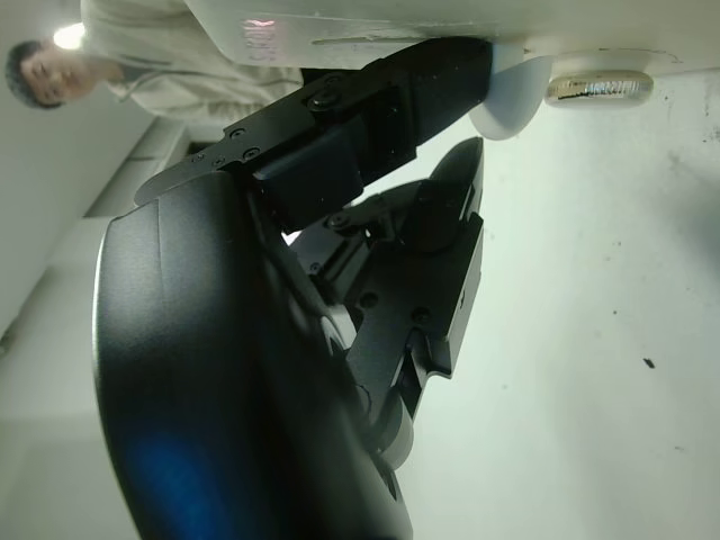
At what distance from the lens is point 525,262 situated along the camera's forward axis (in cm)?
18.7

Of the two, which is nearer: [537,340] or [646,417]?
[646,417]

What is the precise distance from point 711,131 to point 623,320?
7.7 cm

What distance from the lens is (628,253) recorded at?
0.447ft

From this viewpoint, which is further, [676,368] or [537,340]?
[537,340]

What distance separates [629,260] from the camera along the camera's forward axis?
13.6cm

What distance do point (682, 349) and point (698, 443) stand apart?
0.036 metres

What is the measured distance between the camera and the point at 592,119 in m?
0.142

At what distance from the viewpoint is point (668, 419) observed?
128 mm

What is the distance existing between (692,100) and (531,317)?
0.119 m

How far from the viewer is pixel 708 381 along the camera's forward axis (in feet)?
0.377

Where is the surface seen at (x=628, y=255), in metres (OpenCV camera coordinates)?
(0.114, -0.002, 0.136)

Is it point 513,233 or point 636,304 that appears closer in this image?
point 636,304

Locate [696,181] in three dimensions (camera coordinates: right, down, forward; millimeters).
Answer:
(118, -27, 111)

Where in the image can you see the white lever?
(509, 99)

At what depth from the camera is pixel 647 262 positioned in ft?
0.426

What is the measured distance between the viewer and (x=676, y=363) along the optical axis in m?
0.124

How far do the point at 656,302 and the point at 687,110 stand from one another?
70mm

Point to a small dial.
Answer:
[596, 86]
